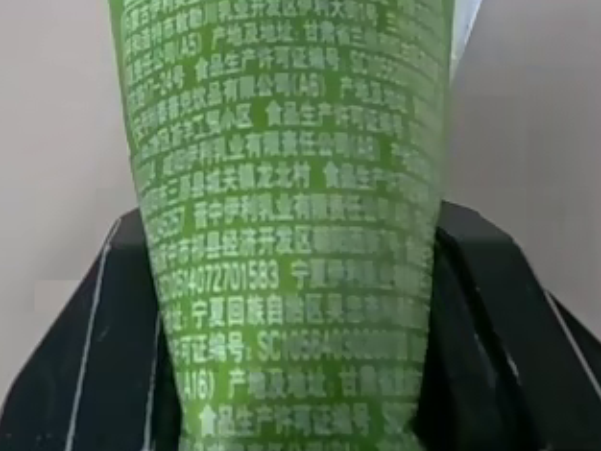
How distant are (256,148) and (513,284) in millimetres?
27

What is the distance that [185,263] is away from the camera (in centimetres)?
6.1

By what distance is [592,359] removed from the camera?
66mm

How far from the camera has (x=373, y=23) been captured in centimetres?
6.4

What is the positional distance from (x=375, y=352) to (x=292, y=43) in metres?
0.025

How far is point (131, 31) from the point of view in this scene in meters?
0.066

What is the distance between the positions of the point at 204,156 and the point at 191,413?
0.066ft

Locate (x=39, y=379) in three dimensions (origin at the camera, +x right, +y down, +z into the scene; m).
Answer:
(-0.021, 0.012, 0.060)

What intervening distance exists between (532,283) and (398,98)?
21mm

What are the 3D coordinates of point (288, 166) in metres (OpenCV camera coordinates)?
(-0.001, -0.005, 0.059)

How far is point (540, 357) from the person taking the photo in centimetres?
6.4

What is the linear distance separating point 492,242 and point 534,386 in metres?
0.016

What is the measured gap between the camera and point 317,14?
6.3 centimetres

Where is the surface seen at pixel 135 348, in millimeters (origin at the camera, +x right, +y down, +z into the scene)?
(-13, 10, 61)

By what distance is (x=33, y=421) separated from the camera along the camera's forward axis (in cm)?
5.7

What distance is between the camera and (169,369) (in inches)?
2.44

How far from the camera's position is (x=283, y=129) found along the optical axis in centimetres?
6.0
